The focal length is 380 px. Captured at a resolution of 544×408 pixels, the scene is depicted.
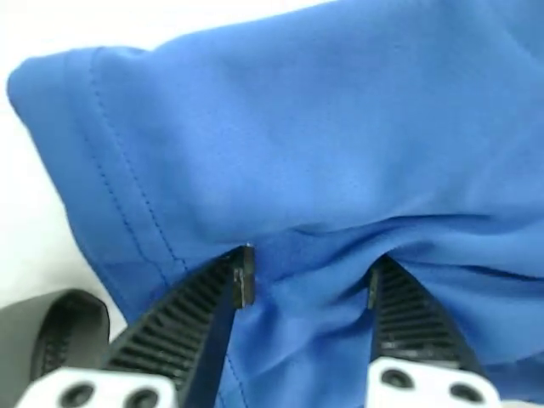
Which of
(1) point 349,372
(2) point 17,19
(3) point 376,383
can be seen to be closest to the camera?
(3) point 376,383

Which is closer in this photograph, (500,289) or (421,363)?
(421,363)

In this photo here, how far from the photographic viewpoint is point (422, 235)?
115 millimetres

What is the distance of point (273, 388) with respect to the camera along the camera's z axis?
132 mm

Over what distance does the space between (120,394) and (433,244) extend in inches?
3.60

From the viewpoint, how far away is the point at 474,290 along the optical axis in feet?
0.403

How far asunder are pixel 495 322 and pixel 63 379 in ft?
0.394

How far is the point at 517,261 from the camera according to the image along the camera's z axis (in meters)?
0.115

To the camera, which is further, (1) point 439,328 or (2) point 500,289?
(2) point 500,289

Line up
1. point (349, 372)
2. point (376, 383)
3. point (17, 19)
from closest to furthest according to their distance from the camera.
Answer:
point (376, 383) < point (17, 19) < point (349, 372)

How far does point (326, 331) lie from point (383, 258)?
1.31 inches

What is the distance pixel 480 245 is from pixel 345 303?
44 mm

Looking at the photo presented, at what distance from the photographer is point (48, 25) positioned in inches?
3.99

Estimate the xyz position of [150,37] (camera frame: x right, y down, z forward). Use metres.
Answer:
(-0.032, -0.044, 0.103)

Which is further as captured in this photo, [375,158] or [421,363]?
[375,158]

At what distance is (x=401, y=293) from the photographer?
0.100m

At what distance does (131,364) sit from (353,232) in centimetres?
7.1

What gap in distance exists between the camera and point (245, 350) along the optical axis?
0.128 meters

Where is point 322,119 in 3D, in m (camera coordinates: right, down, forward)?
(0.014, -0.023, 0.104)

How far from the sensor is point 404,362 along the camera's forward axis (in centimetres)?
7.7

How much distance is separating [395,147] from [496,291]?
5.9cm

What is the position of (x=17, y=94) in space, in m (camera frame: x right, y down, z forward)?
(-0.068, -0.029, 0.102)

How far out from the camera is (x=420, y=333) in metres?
0.087
